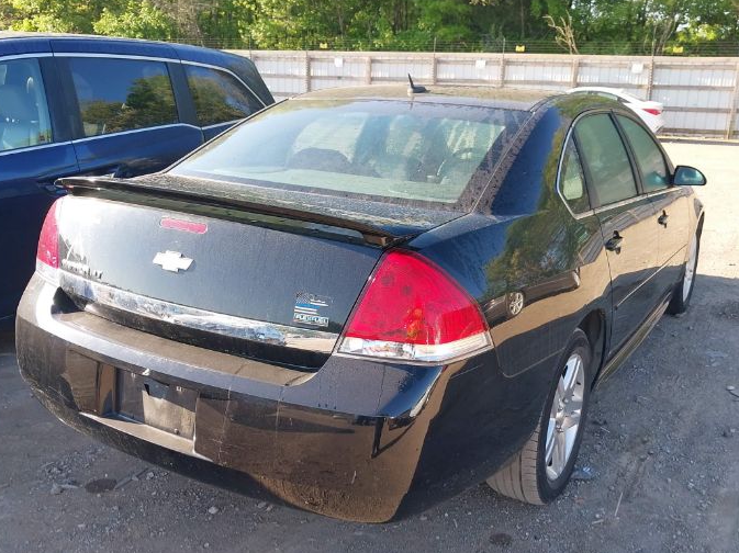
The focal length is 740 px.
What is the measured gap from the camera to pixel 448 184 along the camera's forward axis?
107 inches

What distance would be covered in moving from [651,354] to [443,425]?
9.62ft

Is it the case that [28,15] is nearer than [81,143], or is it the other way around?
[81,143]

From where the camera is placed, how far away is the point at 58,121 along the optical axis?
429cm

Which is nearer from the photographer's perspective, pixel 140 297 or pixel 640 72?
pixel 140 297

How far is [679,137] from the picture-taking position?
793 inches

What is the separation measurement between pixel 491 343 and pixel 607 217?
1.28 m

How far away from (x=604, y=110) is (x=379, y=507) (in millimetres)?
2392

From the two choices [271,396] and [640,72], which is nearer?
[271,396]

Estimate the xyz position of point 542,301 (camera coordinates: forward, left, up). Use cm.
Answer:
(255, -60, -9)

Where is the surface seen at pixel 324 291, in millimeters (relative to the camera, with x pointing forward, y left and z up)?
(2134, 130, -43)

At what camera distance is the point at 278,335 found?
7.11 feet

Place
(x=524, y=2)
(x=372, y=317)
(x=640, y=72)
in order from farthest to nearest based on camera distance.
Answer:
(x=524, y=2)
(x=640, y=72)
(x=372, y=317)

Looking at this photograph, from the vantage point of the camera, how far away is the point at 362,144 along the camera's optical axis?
3.10 meters

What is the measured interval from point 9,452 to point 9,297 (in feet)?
3.61

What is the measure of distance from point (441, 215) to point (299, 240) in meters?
0.53

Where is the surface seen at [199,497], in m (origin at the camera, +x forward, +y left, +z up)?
(2.95, 0.68, -0.89)

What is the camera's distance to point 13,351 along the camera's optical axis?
14.3ft

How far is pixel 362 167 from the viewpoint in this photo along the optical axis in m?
2.95

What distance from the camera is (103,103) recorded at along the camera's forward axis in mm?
4563

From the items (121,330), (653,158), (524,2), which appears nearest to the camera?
(121,330)

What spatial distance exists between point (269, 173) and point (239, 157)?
0.94 ft

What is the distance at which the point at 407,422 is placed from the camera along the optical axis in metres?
2.05
